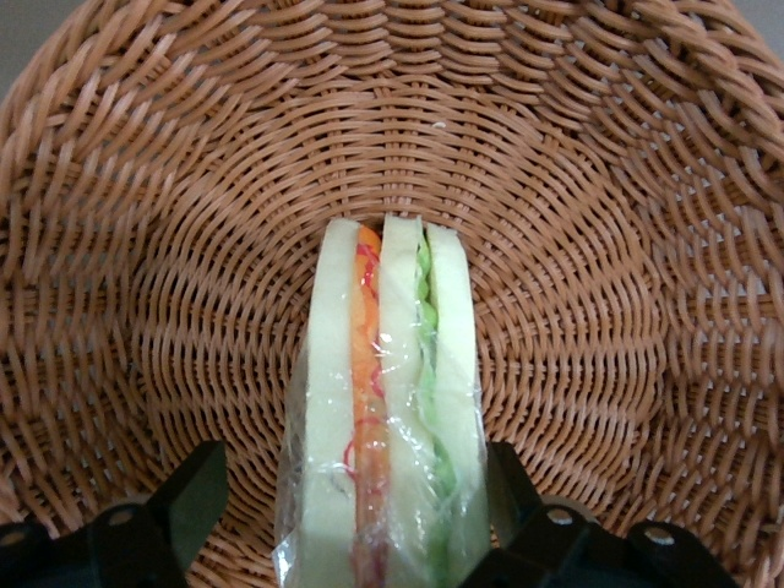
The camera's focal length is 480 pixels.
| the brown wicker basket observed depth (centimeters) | 17.8 |
